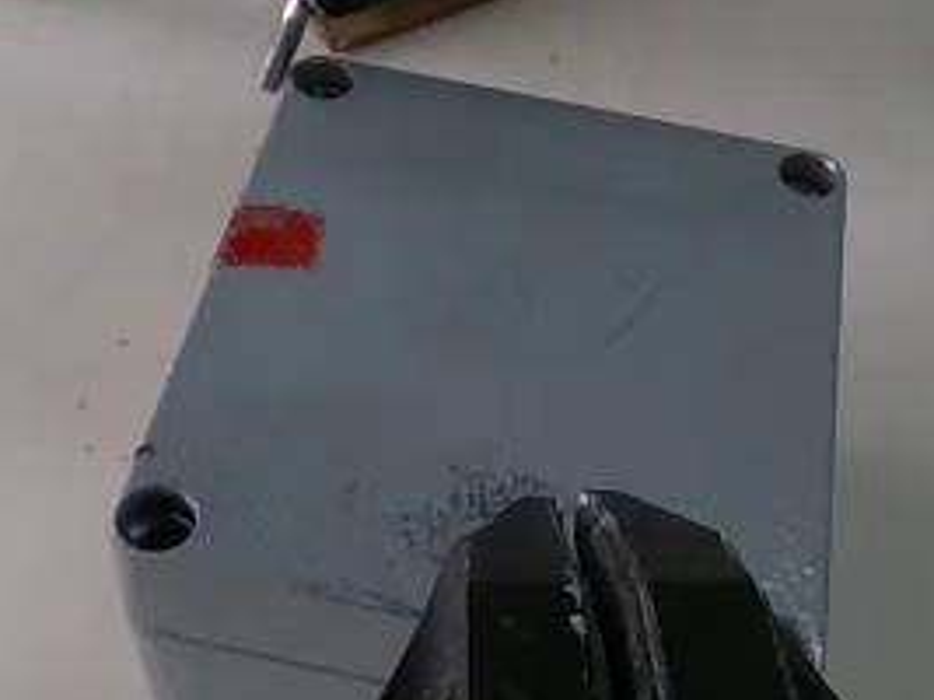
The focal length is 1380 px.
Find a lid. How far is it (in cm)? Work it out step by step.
Location: (508, 316)
Edges: (186, 336), (832, 459)
Size in pixels = √((832 − 186)² + (459 − 336)²) = 658 px
Actual size ≈ 7.2 cm
Distance = focal length × actual size ÷ size in pixels = 1380 × 7.2 ÷ 658 = 15.1 cm
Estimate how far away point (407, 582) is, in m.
0.138
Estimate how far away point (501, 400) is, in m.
0.151
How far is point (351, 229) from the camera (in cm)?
16.4
